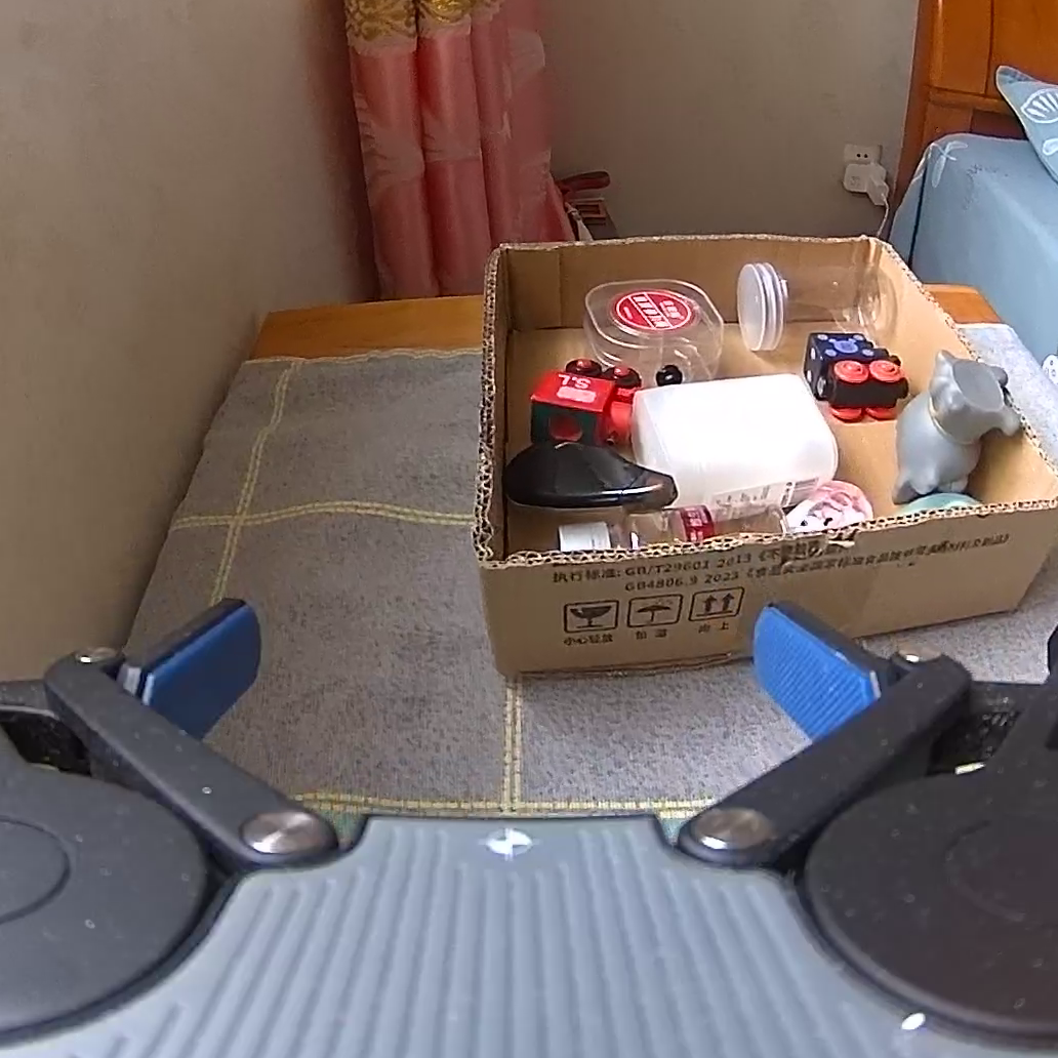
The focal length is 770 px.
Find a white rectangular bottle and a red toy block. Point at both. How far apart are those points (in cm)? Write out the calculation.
White rectangular bottle: pixel (731, 434), depth ≈ 31.3 cm
Red toy block: pixel (577, 399), depth ≈ 36.8 cm
Difference in the image plane ≈ 6.3 cm
Depth difference = 36.8 - 31.3 = 5.5 cm
Straight-line distance = √(difference in the image plane² + depth difference²) = √(6.3² + 5.5²) = 8.4 cm
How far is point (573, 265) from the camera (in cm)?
45.5
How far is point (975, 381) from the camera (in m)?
0.301
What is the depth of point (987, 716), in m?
0.079
